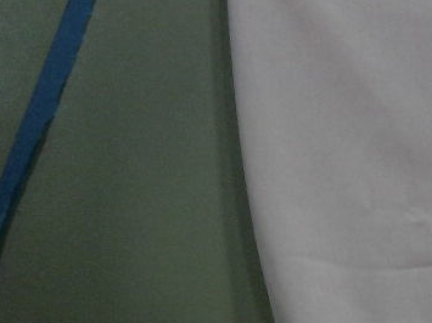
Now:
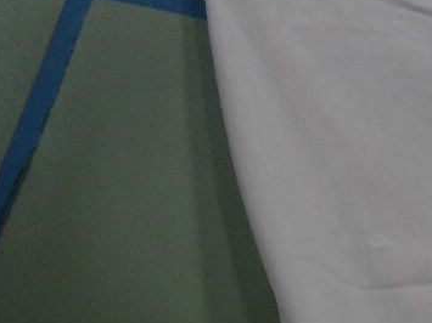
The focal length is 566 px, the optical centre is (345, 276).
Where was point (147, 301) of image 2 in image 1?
[169, 281]
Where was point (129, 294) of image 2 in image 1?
[150, 274]
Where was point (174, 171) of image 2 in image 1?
[197, 143]
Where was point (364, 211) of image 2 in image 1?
[401, 184]
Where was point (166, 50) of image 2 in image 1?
[187, 14]
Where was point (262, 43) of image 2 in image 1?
[289, 5]
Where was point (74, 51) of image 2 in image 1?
[91, 17]
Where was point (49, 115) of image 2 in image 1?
[64, 85]
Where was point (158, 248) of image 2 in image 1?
[180, 225]
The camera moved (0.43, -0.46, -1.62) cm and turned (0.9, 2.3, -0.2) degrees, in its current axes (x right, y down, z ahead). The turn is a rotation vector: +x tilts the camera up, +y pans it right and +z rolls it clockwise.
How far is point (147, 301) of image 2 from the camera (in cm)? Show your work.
In image 1: (169, 281)
Lens distortion: small
With the camera's turn undone = (169, 281) rotated by (-0.9, -2.3, 0.2) degrees = (144, 289)
Parallax in y = 289 − 301 = -12 px
Pixels from centre = 289 − 276 = 13 px
Depth = (focal length × move down − pixels from centre × move ahead) / parallax = (566 × (-0.46) − 13 × (-1.62)) / (-12) = (-260.36 − (-21.06)) / (-12) = -239.3 / (-12) = 19.9 cm
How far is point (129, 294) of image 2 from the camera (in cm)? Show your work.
In image 1: (150, 274)
Lens distortion: small
With the camera's turn undone = (150, 274) rotated by (-0.9, -2.3, 0.2) degrees = (124, 282)
Parallax in y = 282 − 294 = -12 px
Pixels from centre = 282 − 276 = 6 px
Depth = (focal length × move down − pixels from centre × move ahead) / parallax = (566 × (-0.46) − 6 × (-1.62)) / (-12) = (-260.36 − (-9.72)) / (-12) = -250.64 / (-12) = 20.9 cm
